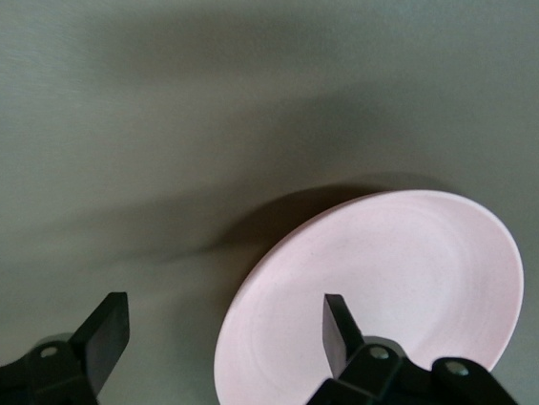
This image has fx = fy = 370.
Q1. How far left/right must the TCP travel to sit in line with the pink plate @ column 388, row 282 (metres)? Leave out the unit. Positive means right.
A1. 0.103

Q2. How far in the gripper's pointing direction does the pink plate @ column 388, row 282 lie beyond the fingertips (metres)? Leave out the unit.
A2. 0.077

